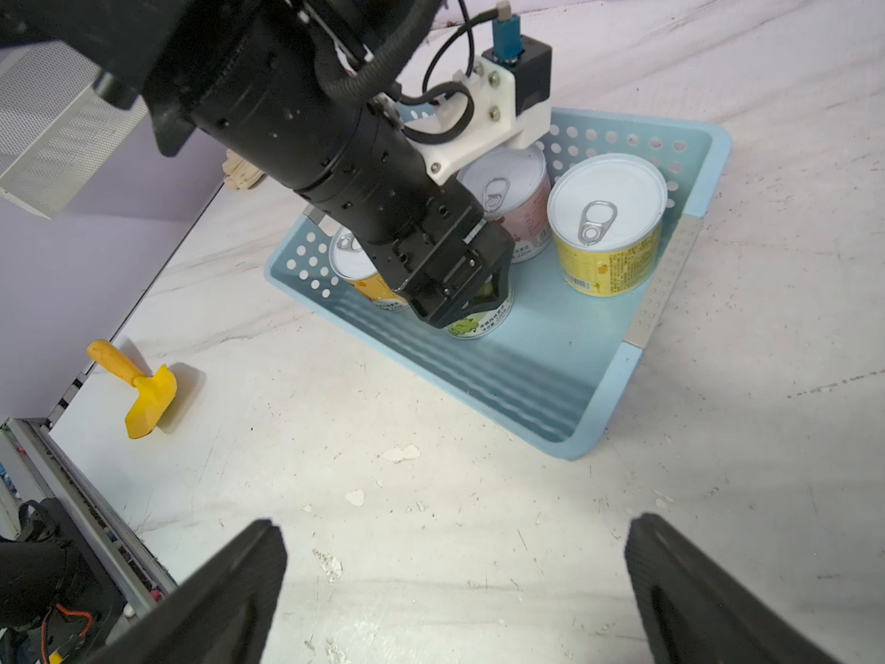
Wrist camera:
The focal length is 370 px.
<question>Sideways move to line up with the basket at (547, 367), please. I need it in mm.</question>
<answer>Right: 71 mm.</answer>
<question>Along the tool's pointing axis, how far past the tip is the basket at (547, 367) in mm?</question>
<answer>Approx. 177 mm.</answer>
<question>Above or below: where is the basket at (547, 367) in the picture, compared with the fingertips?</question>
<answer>Above.</answer>
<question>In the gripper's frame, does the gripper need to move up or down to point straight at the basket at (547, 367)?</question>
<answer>Down.</answer>
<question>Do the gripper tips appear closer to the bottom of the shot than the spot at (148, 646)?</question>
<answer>No.</answer>
